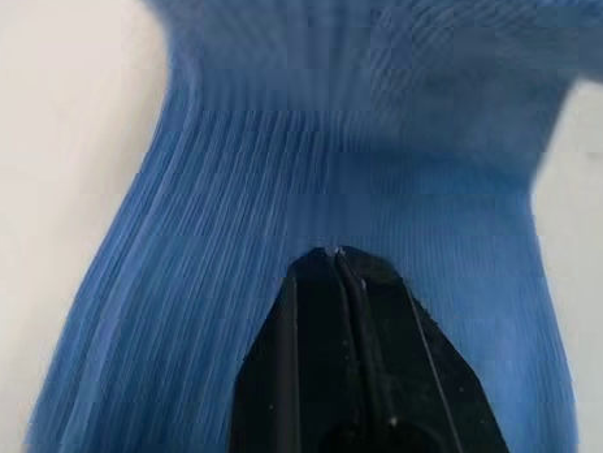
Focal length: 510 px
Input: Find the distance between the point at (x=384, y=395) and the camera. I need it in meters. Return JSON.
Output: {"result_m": 0.060}
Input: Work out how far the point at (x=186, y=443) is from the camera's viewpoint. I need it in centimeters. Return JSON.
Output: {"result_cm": 8.7}
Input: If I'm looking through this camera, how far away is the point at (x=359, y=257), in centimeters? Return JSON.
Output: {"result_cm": 8.8}
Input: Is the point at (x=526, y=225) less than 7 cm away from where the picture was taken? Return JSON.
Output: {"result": false}
